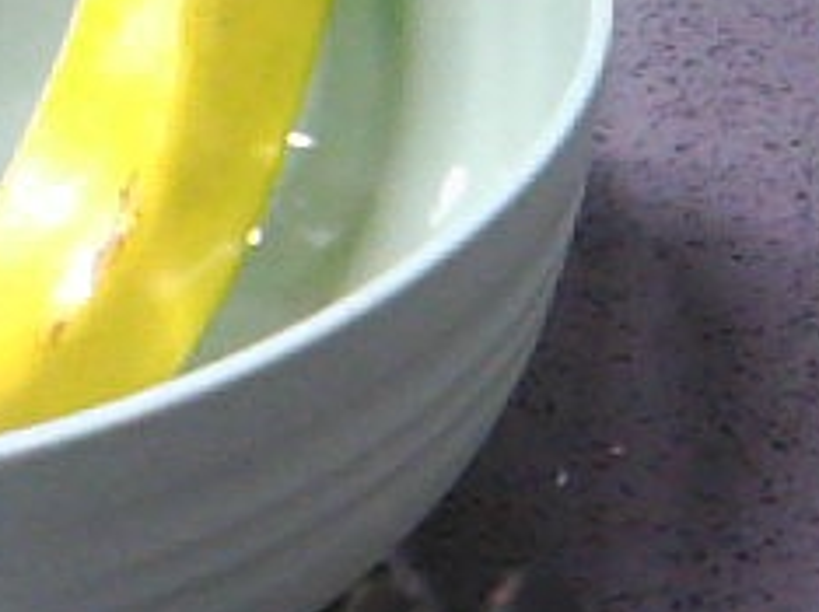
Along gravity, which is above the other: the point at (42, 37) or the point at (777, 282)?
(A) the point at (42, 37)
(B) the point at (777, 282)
A

